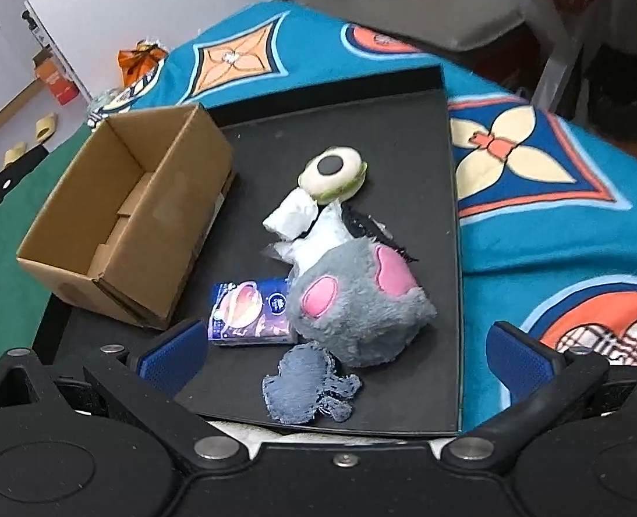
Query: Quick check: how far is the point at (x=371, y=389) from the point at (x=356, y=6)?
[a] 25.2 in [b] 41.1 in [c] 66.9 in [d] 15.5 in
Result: a
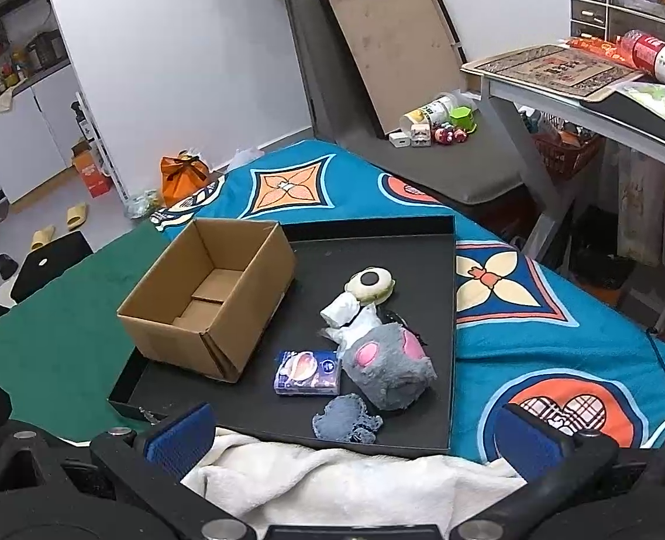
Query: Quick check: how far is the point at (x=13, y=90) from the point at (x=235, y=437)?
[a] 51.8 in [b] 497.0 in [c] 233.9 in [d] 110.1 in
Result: d
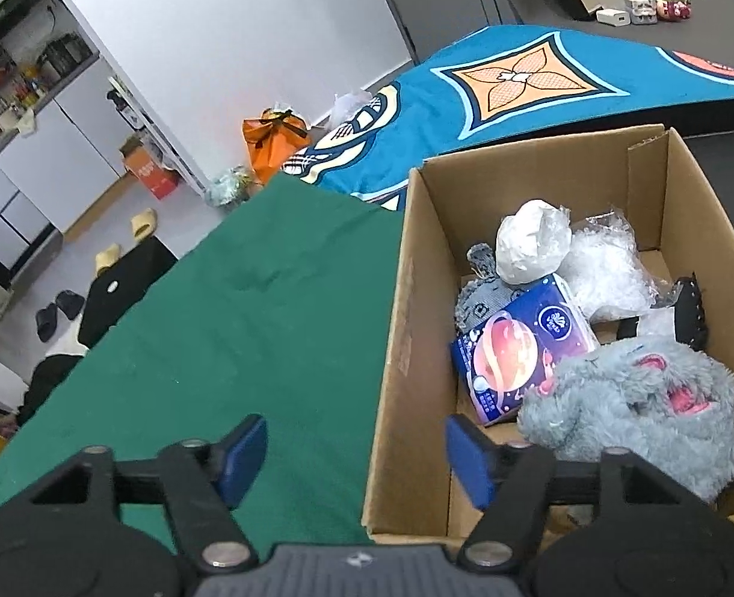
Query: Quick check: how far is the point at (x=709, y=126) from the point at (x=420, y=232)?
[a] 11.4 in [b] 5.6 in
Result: a
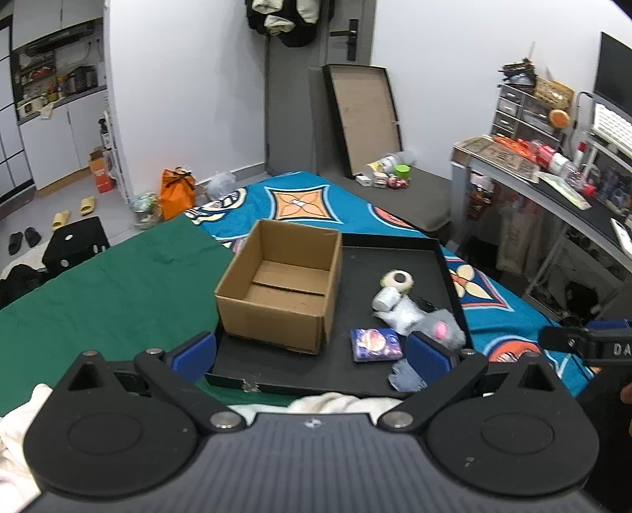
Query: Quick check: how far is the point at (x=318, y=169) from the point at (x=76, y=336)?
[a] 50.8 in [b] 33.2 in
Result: b
